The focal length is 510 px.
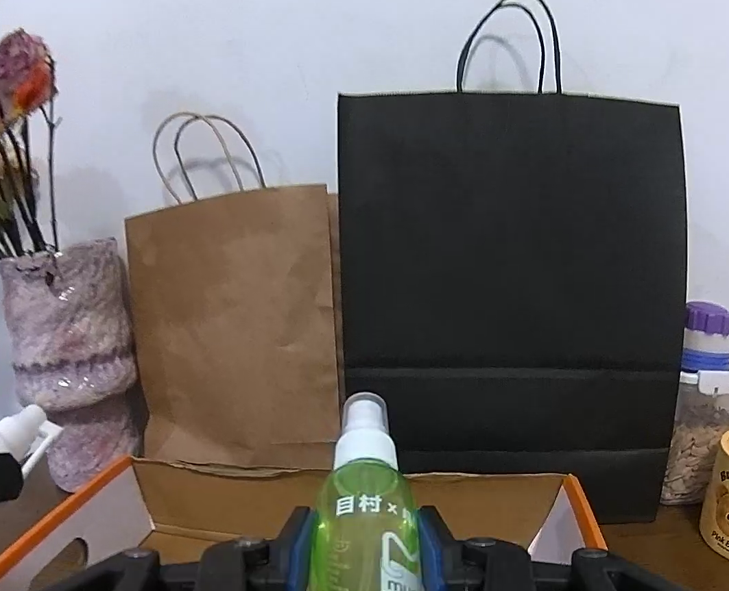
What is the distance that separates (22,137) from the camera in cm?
33.7

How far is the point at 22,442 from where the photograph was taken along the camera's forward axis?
0.181 metres

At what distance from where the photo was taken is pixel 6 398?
1.853ft

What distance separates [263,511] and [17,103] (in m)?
0.338

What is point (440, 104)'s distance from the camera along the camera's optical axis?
0.344 metres

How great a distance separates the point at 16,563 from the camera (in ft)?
0.717

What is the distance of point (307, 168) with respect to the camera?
1.533ft

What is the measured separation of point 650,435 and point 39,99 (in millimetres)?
495

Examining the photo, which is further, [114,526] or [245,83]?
[245,83]

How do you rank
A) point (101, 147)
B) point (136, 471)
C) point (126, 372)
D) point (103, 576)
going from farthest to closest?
point (101, 147) > point (126, 372) > point (136, 471) > point (103, 576)

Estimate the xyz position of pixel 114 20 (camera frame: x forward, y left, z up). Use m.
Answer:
(0.470, 0.276, 0.330)

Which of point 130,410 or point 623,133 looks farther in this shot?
point 130,410

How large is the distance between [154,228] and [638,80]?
18.89 inches

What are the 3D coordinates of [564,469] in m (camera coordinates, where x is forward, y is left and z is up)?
(0.351, -0.154, -0.128)

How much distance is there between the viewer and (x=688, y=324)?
13.61 inches

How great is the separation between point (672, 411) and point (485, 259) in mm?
185

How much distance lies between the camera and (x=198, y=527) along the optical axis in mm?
356

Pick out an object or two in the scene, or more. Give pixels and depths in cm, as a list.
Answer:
- cardboard box [501,496]: 30.9 cm
- green spray bottle [367,548]: 11.1 cm
